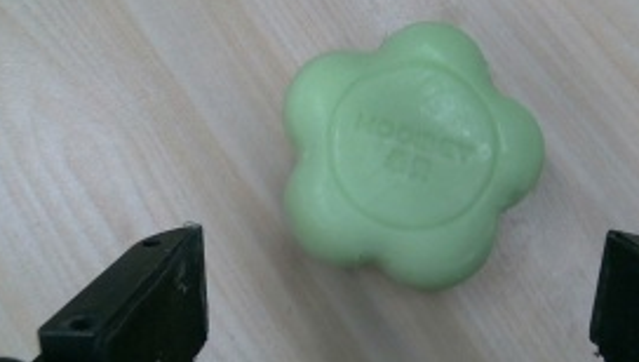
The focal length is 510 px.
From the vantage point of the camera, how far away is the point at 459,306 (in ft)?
0.47

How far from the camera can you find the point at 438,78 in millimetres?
119

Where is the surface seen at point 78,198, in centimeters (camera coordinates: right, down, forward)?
(-7.0, 0.5, 15.2)

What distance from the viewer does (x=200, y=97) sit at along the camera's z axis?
0.511 feet

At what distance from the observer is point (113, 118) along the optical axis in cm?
15.5

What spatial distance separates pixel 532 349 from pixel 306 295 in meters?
0.07

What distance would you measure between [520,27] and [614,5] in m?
0.03

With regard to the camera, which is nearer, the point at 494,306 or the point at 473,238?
the point at 473,238

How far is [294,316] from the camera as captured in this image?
14.5 centimetres

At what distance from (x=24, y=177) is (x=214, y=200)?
56 mm

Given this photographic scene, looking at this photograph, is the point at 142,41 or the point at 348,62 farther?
the point at 142,41

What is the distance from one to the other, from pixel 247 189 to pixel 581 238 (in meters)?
0.10

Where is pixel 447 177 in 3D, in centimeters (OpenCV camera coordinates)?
(2.9, -0.1, 11.4)

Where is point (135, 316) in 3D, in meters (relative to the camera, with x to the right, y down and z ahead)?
(-0.024, 0.018, 0.067)

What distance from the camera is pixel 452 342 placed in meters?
0.14

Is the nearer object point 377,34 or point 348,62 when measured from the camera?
point 348,62

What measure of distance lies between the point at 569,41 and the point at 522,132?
5.5 cm

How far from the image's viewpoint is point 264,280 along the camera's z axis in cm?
14.7

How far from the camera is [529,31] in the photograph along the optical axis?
155 millimetres

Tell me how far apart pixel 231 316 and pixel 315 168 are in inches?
2.22

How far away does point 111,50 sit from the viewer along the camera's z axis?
0.16 metres
